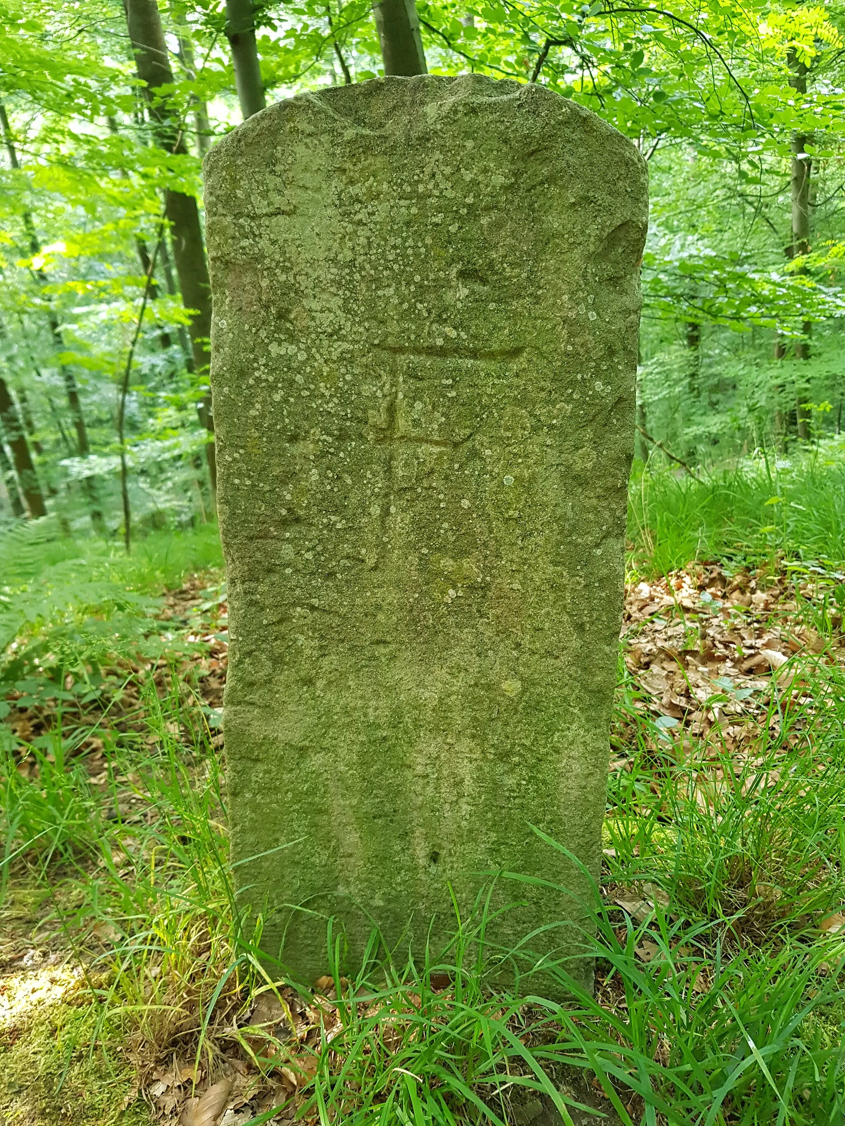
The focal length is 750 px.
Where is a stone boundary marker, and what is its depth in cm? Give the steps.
Position in the image: (423, 500)
Endpoints: (402, 953), (436, 81)
Size in the image = sqrt((436 - 402)**2 + (953 - 81)**2) = 873 px
True size ~ 90.0 cm
Distance from the camera = focal length * true size / size in the image = 750 * 90.0 / 873 = 77.3 cm
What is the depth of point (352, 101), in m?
0.750
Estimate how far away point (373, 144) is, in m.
0.739
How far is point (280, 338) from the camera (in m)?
0.759
